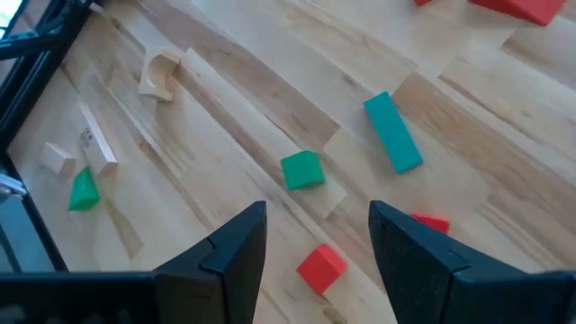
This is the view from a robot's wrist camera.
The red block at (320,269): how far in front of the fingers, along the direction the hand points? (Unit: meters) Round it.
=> 0.11 metres
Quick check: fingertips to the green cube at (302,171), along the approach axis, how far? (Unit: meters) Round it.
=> 0.16 metres
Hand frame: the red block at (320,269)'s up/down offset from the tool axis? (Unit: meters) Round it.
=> Down by 0.12 metres
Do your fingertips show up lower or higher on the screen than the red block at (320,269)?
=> Higher
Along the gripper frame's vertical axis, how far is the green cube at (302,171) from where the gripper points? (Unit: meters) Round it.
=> Down by 0.05 metres
